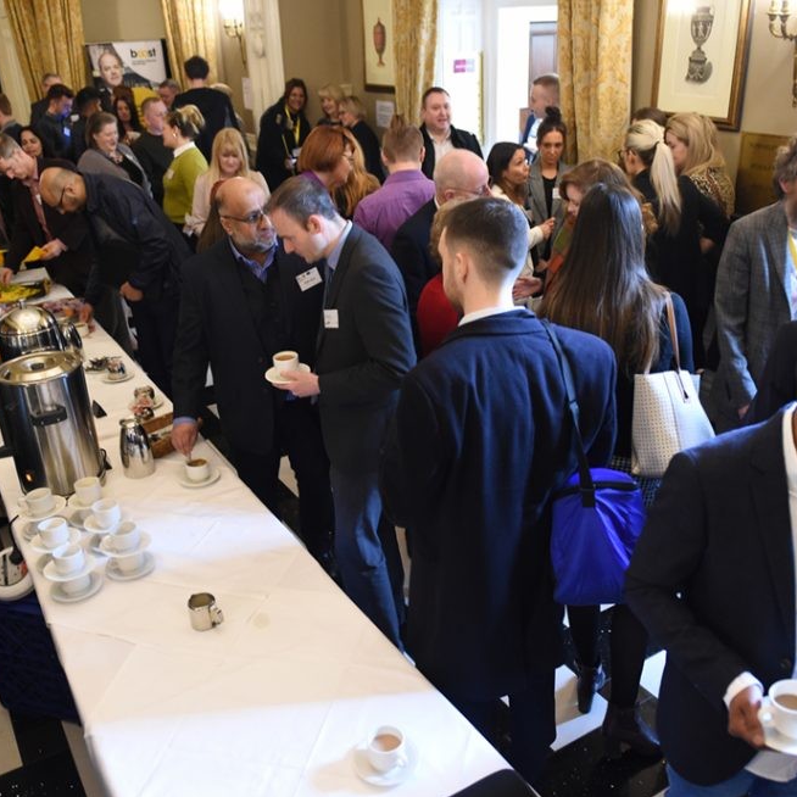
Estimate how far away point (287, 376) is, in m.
2.15
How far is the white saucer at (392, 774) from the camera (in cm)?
137.3
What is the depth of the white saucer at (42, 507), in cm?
218.4
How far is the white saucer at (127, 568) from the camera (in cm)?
195.5
